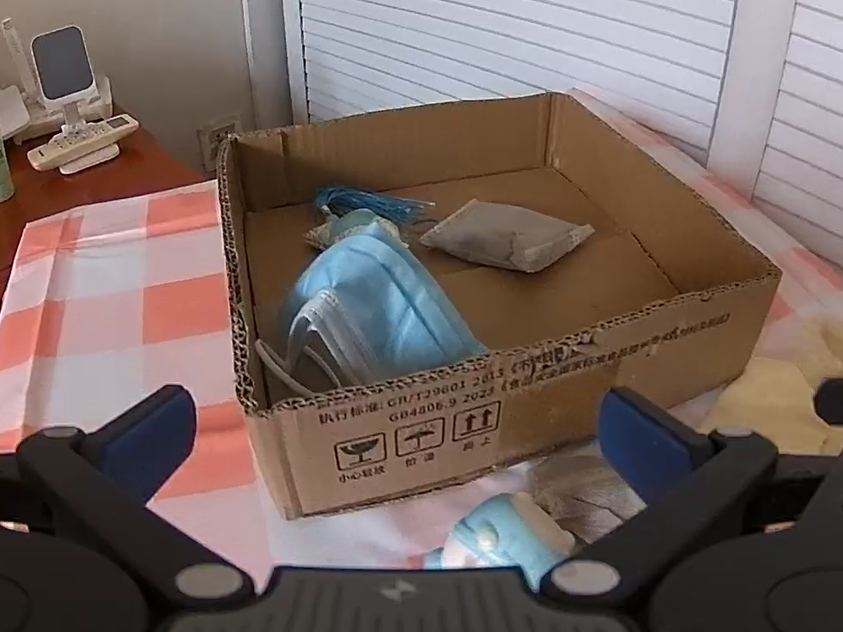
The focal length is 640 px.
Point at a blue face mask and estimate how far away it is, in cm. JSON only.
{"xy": [379, 309], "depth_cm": 26.5}
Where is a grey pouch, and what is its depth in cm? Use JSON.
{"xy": [508, 240], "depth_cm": 37.1}
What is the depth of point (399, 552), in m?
0.250
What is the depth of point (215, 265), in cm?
41.7
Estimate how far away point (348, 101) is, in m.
1.001
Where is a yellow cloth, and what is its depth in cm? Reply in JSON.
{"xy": [783, 395], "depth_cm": 28.5}
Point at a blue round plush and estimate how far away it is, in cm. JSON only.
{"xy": [504, 541], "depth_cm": 20.6}
